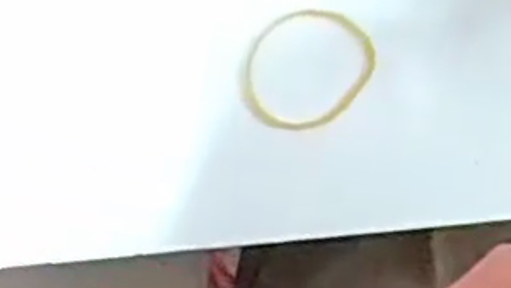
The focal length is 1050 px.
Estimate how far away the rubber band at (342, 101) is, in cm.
37.5
